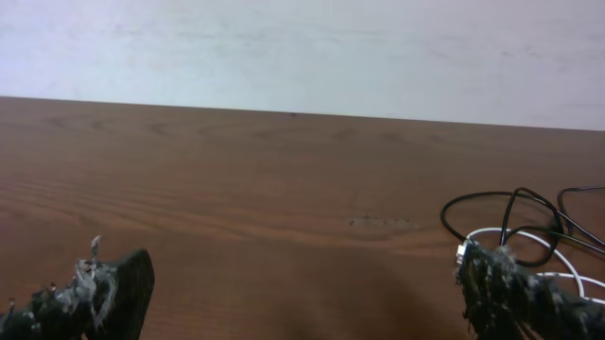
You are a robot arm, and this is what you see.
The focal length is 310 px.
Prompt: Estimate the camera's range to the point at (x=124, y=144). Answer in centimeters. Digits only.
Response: 48.7

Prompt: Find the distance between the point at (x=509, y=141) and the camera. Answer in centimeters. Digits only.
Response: 51.8

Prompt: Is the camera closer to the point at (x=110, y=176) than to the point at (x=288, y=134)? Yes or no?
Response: Yes.

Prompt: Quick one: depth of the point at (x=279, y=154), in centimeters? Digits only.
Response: 46.8

